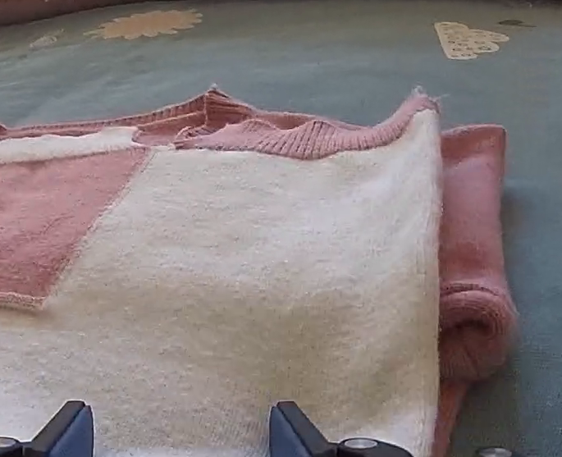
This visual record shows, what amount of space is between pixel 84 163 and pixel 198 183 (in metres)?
0.07

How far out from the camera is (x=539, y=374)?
0.18m

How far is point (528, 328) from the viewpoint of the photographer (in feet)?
0.66

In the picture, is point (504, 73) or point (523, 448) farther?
point (504, 73)

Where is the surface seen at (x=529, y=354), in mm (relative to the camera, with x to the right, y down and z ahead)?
(84, 40, 190)

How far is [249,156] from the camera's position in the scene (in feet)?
0.95

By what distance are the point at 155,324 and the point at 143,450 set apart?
5.2 centimetres

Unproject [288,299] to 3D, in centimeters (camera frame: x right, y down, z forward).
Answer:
(0.2, 2.2, 19.4)

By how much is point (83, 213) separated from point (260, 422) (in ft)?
0.45

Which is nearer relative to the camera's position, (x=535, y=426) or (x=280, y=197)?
(x=535, y=426)

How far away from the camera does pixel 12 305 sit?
0.684ft

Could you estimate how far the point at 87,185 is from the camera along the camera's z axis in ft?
0.92

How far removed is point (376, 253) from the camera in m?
0.20

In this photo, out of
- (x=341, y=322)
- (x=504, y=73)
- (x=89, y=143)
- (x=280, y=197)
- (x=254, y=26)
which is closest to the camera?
(x=341, y=322)

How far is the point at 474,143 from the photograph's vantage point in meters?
0.29

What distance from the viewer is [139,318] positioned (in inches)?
7.75

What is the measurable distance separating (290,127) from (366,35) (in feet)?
0.82

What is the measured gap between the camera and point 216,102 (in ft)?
1.19

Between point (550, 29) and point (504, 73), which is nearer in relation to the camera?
point (504, 73)

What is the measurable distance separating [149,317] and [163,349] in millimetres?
17

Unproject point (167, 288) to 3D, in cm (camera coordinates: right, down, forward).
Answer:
(-3.9, 2.1, 20.7)

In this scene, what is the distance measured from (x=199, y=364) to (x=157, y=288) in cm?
4.0

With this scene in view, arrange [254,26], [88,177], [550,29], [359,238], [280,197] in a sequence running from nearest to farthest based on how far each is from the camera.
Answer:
[359,238], [280,197], [88,177], [550,29], [254,26]
